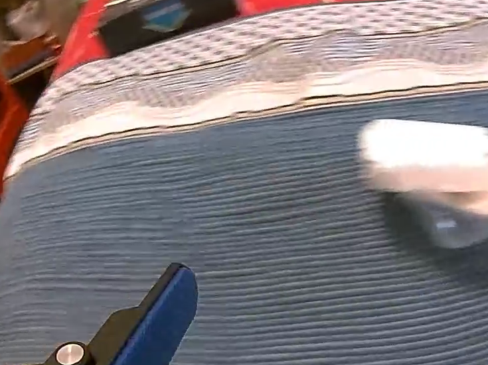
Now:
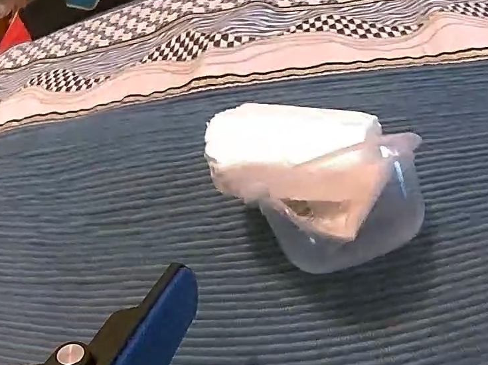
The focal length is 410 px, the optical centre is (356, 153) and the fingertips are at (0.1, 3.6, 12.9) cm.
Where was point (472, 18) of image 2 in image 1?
out of view
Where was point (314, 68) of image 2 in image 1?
[409, 90]
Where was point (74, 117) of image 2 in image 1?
[183, 131]
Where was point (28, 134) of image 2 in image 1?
[132, 145]
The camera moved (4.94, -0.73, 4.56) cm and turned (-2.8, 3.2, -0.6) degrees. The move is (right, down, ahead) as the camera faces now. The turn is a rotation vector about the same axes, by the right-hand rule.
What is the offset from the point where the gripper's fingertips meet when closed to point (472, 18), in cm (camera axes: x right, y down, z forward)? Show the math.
Match in image 1: out of view, so can't triangulate
Estimated depth: about 29.9 cm
Right of the camera: about 9.0 cm
Down from the camera: about -10.6 cm
From the fingertips = (right, down, depth) - fingertips = (9.0, -10.6, 29.9) - (0.1, 3.6, 12.9) = (8.9, -14.2, 17.0) cm
If I closed now, would that point be between the fingertips? no
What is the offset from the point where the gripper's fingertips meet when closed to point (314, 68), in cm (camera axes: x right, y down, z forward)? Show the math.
Match in image 1: (409, 90)
Lens distortion: small
Without the rotation = (409, 90) rotated by (2.8, -3.2, 0.6) degrees = (387, 70)
Shift in x = 387 - 314 = 73 px
Pixels from centre = 387 - 356 = 31 px
Depth = (focal length * move right - pixels from centre * move ahead) / shift = (410 * 4.94 - 31 * 4.56) / 73 = (2025.4 - 141.36) / 73 = 1884.04 / 73 = 25.8 cm
Right of the camera = (x - centre x) * depth / focal length = (314 - 356) * 25.8 / 410 = -2.6 cm
Down from the camera = (y - centre y) * depth / focal length = (68 - 153) * 25.8 / 410 = -5.3 cm
From the fingertips = (right, down, depth) - fingertips = (-2.6, -5.3, 25.8) - (0.1, 3.6, 12.9) = (-2.7, -8.9, 12.9) cm
If I closed now, would that point be between the fingertips? no
